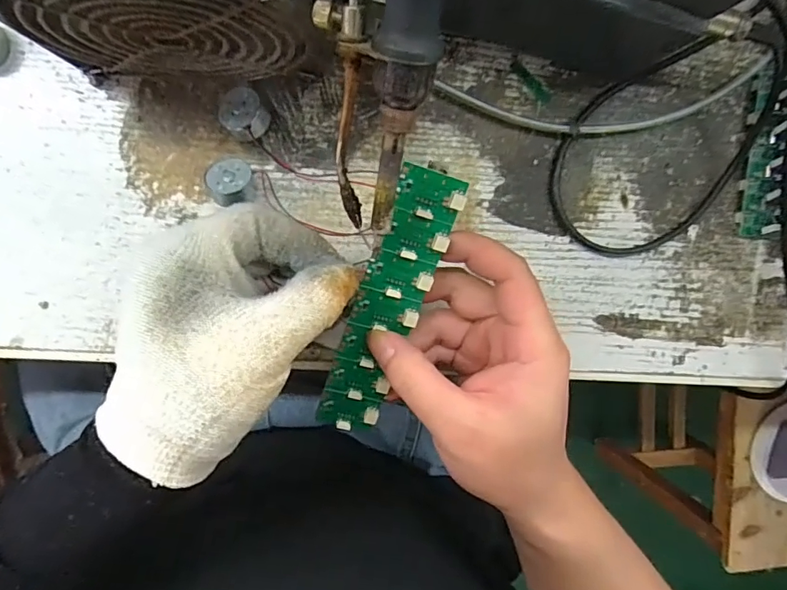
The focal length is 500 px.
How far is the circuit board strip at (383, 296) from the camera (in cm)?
23.6
